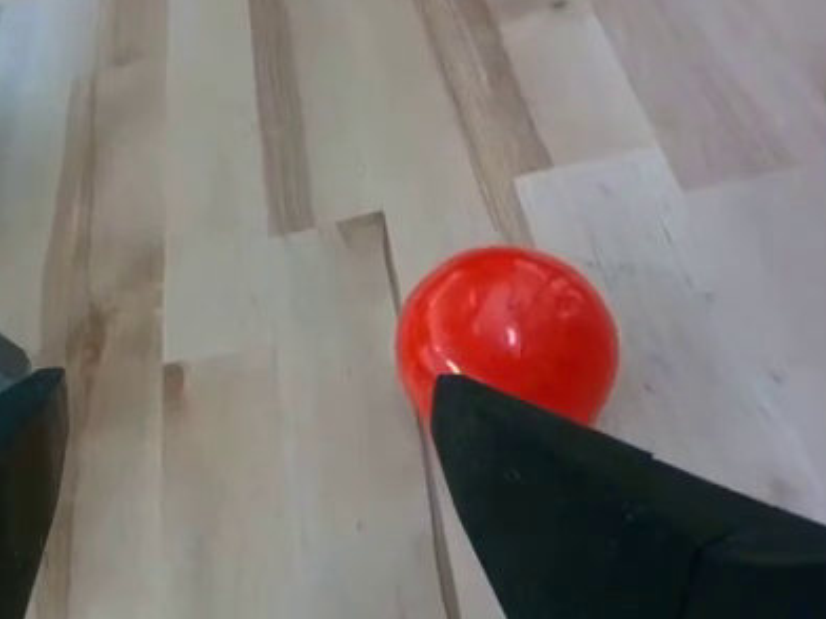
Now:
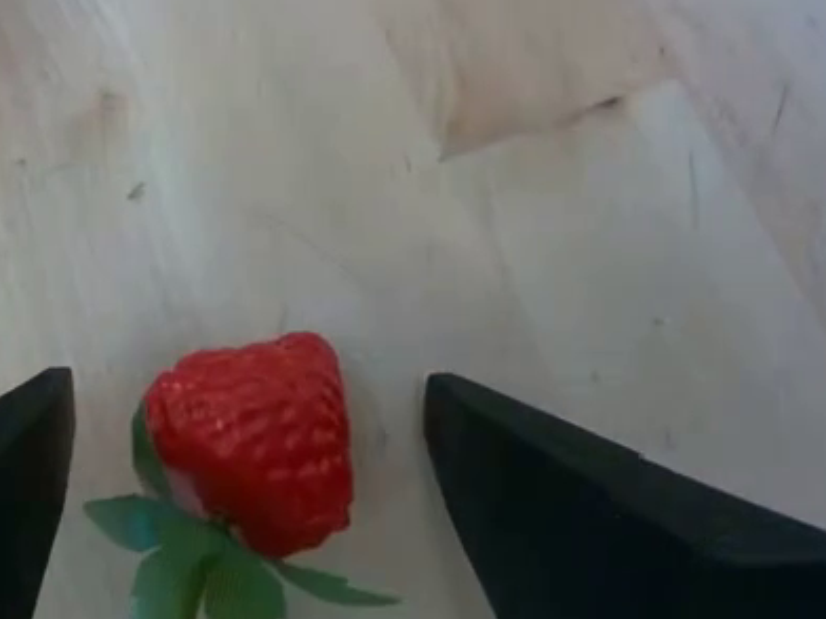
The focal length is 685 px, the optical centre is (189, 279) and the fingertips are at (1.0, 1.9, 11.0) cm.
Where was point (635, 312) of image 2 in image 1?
out of view
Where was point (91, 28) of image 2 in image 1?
[758, 424]
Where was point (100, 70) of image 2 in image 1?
[771, 462]
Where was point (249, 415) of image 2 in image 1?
out of view
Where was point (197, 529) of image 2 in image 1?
out of view
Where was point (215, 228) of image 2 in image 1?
out of view
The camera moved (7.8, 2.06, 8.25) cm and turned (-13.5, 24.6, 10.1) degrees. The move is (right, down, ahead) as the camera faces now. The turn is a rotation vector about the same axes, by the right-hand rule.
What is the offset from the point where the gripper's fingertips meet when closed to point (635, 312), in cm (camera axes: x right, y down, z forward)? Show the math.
Match in image 1: out of view, so can't triangulate
Depth ≈ 11.0 cm
Right of the camera = (x − centre x) × depth / focal length = (635 − 189) × 11.0 / 685 = 7.2 cm
Down from the camera = (y − centre y) × depth / focal length = (312 − 279) × 11.0 / 685 = 0.5 cm
Offset = (right, down, depth) − fingertips = (7.2, 0.5, 11.0) − (1.0, 1.9, 11.0) = (6.2, -1.4, 0.0) cm
Between the fingers? no
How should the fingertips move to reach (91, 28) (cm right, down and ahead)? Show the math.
Match in image 1: (758, 424)
Lens distortion: small
With the camera's turn undone = (758, 424) rotated by (13.5, -24.6, -10.1) degrees = (372, 189)
Disparity in x = 372 − 91 = 281 px
Pixels from centre = 372 − 189 = 183 px
Depth = (focal length × move right − pixels from centre × move ahead) / disparity = (685 × 7.8 − 183 × 8.25) / 281 = (5343 − 1509.75) / 281 = 3833.25 / 281 = 13.6 cm
Right of the camera = (x − centre x) × depth / focal length = (91 − 189) × 13.6 / 685 = -1.9 cm
Down from the camera = (y − centre y) × depth / focal length = (28 − 279) × 13.6 / 685 = -5.0 cm
Offset = (right, down, depth) − fingertips = (-1.9, -5.0, 13.6) − (1.0, 1.9, 11.0) = (-2.9, -6.9, 2.6) cm
Between the fingers? no
